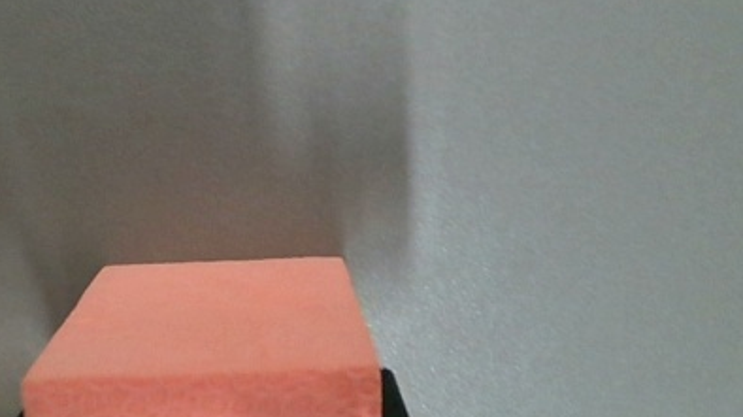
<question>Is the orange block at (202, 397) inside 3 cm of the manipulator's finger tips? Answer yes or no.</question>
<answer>no</answer>
